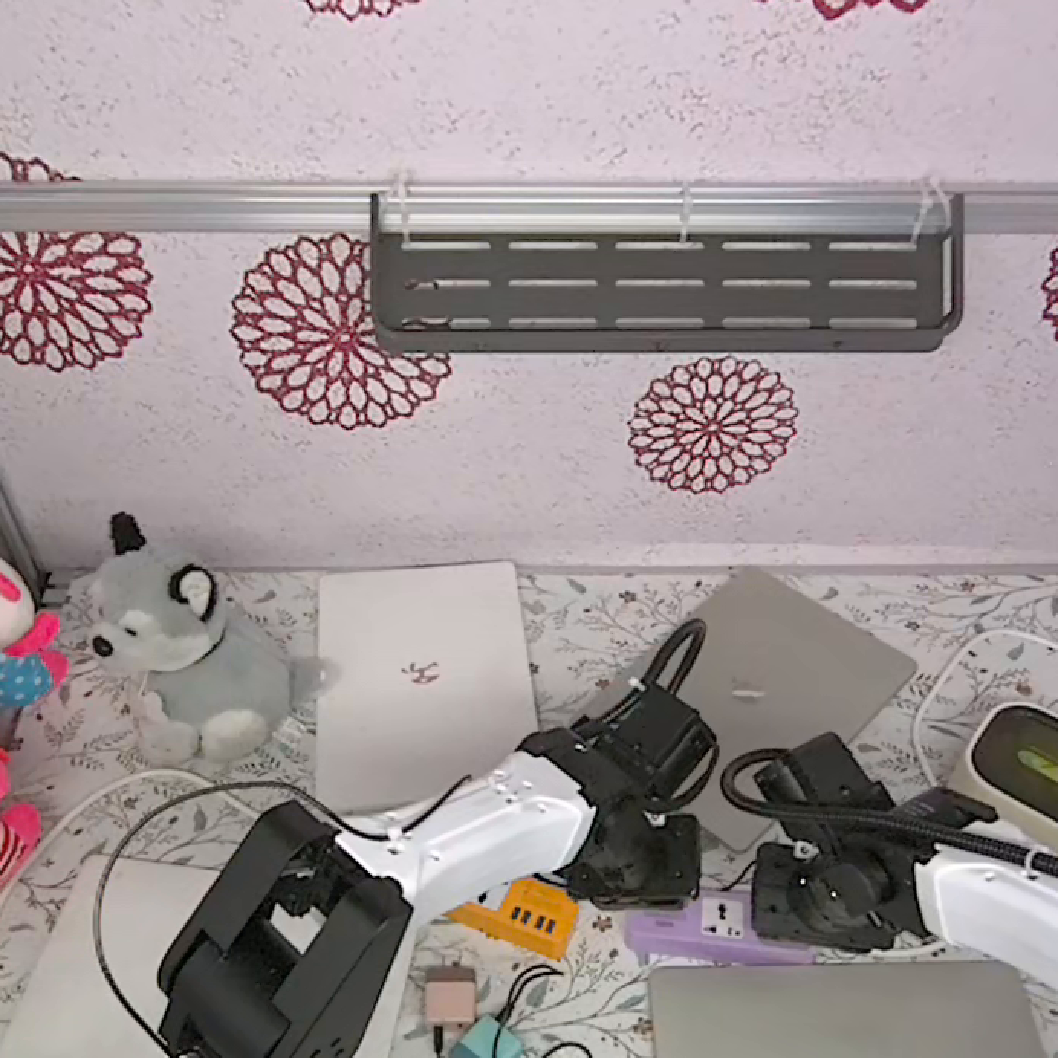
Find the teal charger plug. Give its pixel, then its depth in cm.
(490, 1054), 86.7 cm
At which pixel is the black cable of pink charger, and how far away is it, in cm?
(439, 1040), 90.2 cm
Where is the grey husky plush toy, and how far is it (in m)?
(219, 687), 1.012 m
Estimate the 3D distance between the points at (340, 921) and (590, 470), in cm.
75.4
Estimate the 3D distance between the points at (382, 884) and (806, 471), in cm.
80.1
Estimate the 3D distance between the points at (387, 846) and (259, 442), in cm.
68.4
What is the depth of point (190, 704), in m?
1.002
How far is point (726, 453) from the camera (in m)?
1.175
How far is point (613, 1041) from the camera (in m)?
0.909
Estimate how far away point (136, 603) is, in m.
0.943
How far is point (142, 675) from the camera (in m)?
0.996
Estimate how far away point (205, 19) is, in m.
0.846
